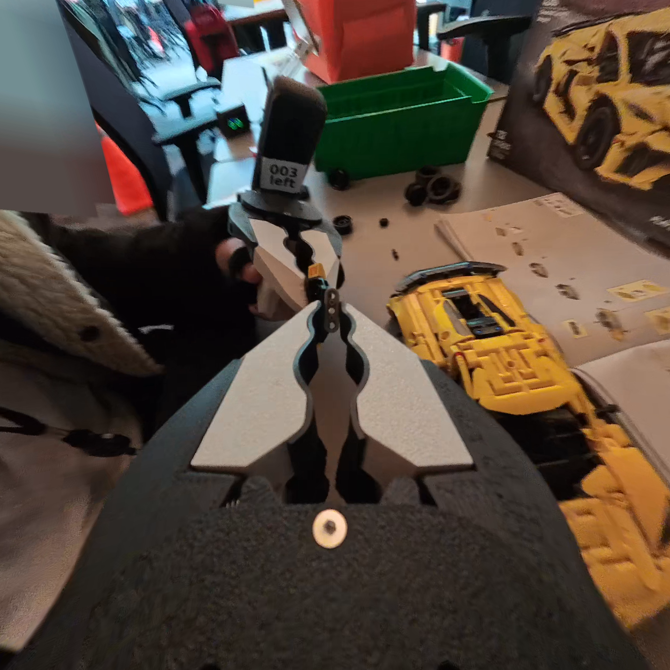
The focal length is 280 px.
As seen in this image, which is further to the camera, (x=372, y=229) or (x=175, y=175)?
(x=175, y=175)

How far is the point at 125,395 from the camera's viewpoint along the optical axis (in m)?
0.305

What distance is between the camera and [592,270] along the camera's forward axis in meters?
0.327

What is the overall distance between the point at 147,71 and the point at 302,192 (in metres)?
5.339

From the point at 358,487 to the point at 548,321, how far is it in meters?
0.245

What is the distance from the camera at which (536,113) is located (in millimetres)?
419

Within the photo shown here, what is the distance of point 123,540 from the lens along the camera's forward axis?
5.2 cm

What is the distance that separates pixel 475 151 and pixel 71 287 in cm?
65.5

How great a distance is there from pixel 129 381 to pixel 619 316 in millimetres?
512

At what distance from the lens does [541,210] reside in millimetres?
405

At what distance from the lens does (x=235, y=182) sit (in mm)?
585

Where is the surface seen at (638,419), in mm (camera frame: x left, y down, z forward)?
(-241, 68, 223)

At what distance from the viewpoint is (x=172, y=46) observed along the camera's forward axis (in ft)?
13.674

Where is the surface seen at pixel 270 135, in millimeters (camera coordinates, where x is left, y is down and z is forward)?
(50, -156, 220)

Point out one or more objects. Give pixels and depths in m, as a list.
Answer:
- instruction booklet [543,253]: 0.355 m
- green bin [399,119]: 0.451 m

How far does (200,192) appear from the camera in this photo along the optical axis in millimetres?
923

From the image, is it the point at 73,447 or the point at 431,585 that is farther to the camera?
the point at 73,447

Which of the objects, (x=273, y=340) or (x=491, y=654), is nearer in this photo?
(x=491, y=654)
